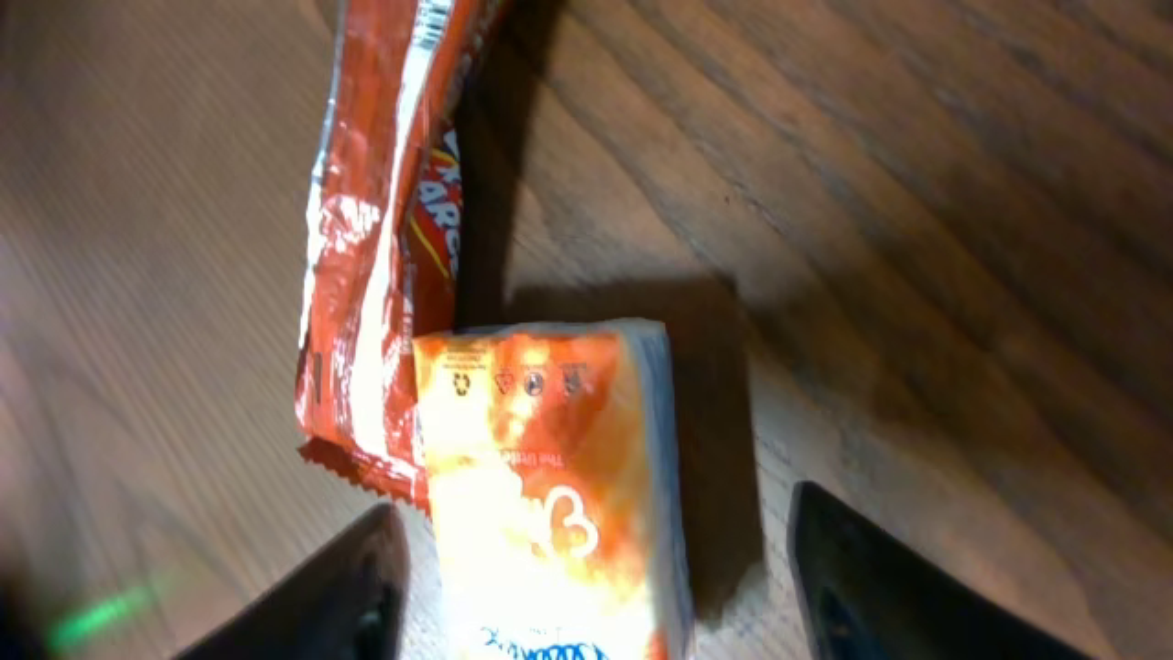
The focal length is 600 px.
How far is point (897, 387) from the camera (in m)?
0.110
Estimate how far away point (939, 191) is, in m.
0.103
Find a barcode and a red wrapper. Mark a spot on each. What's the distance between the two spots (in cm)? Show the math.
Barcode: at (429, 39), depth ≈ 11.6 cm
Red wrapper: at (385, 209), depth ≈ 12.6 cm
Difference across the image ≈ 3.3 cm
Depth difference = 12.6 - 11.6 = 1.0 cm
Distance = √(difference across the image² + depth difference²) = √(3.3² + 1.0²) = 3.4 cm
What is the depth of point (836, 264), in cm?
11.2
